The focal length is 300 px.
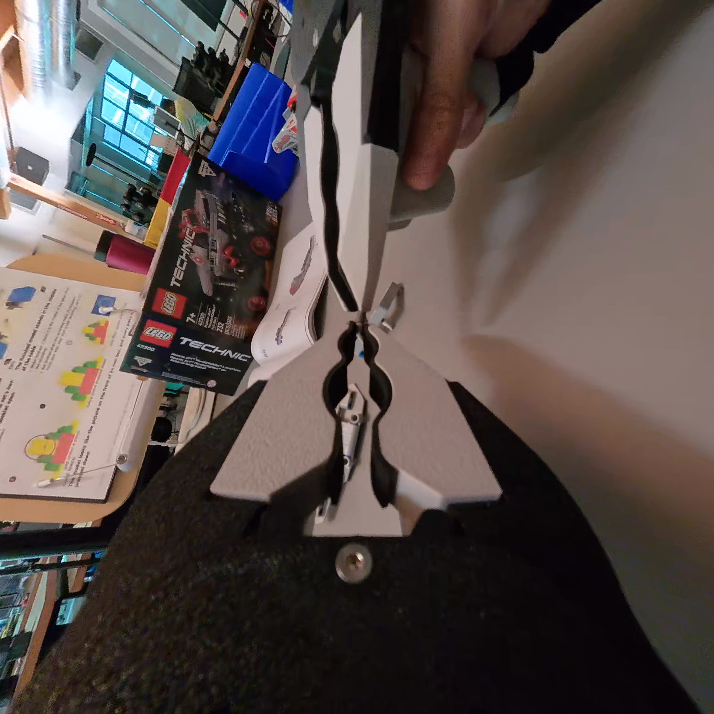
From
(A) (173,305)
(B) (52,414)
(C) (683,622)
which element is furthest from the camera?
(B) (52,414)

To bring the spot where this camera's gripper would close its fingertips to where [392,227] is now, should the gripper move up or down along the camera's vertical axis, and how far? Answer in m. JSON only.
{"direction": "up", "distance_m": 0.059}

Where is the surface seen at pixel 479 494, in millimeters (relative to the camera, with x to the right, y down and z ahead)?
(26, 30, 65)

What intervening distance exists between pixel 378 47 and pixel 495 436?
12.4 cm

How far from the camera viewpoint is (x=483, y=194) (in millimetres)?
203

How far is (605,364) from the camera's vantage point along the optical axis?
12.9 centimetres

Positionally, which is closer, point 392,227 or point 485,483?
point 485,483

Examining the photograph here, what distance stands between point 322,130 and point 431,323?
0.412 feet

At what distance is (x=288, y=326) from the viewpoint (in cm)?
32.7

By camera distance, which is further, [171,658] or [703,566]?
[703,566]

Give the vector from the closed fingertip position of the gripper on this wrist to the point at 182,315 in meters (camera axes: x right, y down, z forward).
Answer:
(-0.208, -0.035, 0.206)

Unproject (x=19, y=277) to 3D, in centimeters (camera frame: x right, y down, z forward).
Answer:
(-46.8, -11.0, 41.5)

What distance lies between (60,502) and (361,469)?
0.396 metres

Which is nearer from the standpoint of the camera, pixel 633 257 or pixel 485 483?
pixel 485 483

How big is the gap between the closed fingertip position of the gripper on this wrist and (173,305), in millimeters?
300

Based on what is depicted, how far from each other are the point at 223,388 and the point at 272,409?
1.258ft

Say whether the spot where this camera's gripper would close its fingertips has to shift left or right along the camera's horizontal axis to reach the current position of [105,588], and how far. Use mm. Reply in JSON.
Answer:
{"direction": "left", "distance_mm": 42}

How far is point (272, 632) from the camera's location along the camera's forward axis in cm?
4.3

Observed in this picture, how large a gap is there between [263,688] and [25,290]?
59.6cm

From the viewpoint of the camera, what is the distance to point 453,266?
0.206 meters

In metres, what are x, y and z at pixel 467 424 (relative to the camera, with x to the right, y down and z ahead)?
(0.030, 0.018, 0.082)

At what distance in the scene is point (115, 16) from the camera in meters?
4.792

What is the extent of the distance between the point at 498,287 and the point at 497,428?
0.401ft

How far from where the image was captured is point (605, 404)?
12.5cm

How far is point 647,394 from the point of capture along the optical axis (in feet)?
0.384

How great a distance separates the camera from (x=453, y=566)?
5.0cm

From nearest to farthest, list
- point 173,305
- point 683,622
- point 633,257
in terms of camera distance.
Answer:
point 683,622
point 633,257
point 173,305
